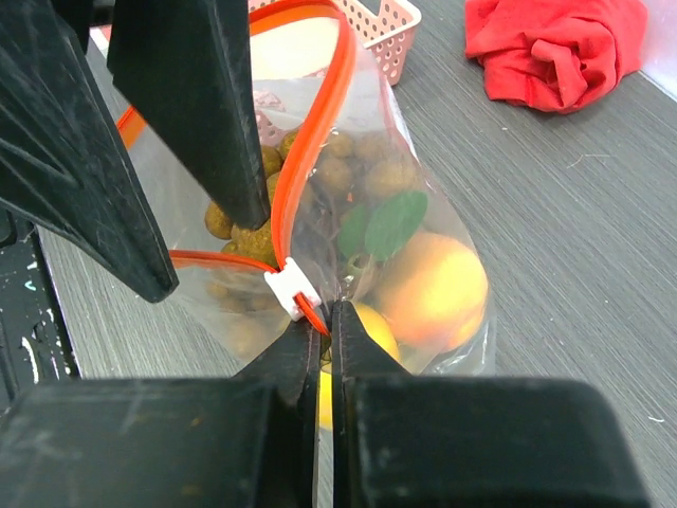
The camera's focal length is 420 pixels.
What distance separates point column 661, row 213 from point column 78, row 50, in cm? Around 52 cm.
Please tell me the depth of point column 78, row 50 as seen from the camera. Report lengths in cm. Around 8 cm.
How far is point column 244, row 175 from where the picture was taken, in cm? Around 13 cm.
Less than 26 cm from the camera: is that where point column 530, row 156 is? No.
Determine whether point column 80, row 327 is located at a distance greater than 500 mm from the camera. No.
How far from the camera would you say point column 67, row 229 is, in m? Around 0.11 m.
